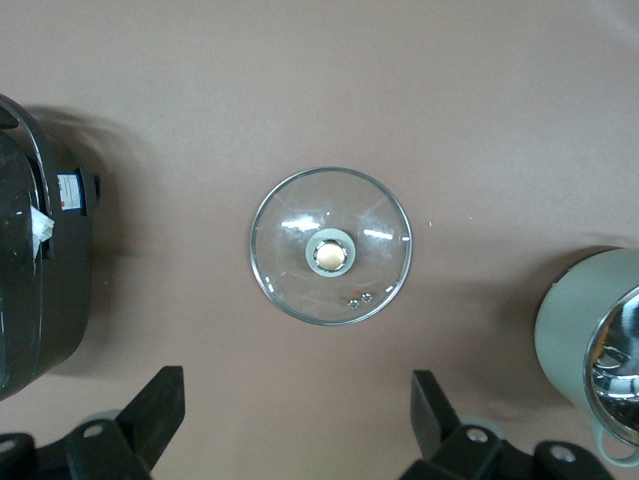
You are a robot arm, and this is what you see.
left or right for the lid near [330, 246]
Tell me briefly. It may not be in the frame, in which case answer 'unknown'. To line up with the lid near [330, 246], the gripper must shift right.
